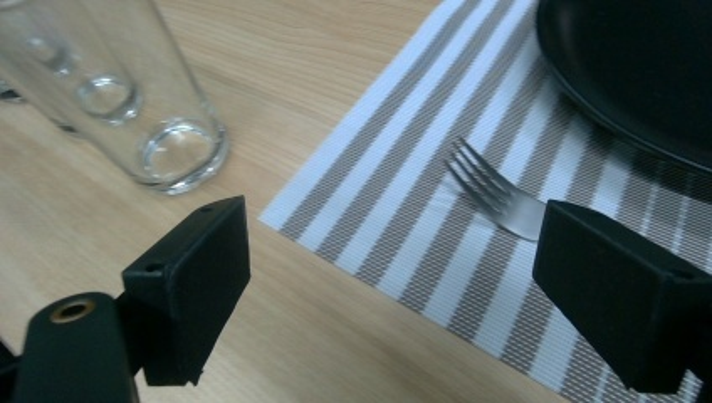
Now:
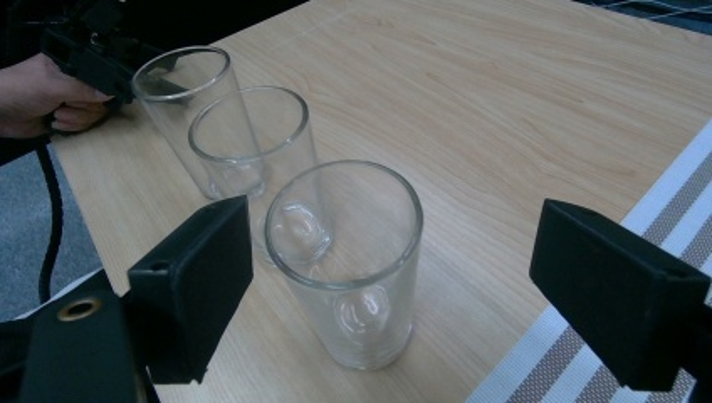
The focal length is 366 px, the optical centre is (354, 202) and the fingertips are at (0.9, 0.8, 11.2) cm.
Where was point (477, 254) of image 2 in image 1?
[294, 77]
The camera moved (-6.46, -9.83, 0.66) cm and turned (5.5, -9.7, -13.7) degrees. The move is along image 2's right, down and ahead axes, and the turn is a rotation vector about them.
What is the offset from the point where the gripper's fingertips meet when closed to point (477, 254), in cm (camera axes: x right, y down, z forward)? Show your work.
Same point in image 1: (294, 77)
Lens distortion: small
With the camera's turn undone = (294, 77) rotated by (-5.5, 9.7, 13.7) degrees = (383, 113)
Parallax in y = 113 - 254 = -141 px
Pixels from centre = 113 - 202 = -89 px
Depth = (focal length * move down - pixels from centre * move ahead) / parallax = (366 * (-9.83) - (-89) * 0.66) / (-141) = (-3597.78 - (-58.74)) / (-141) = -3539.04 / (-141) = 25.1 cm
Right of the camera = (x - centre x) * depth / focal length = (477 - 354) * 25.1 / 366 = 8.4 cm
Down from the camera = (y - centre y) * depth / focal length = (254 - 202) * 25.1 / 366 = 3.6 cm
Offset = (right, down, depth) - fingertips = (8.4, 3.6, 25.1) - (0.9, 0.8, 11.2) = (7.5, 2.8, 13.9) cm
Would closing now pinch that exact spot? no
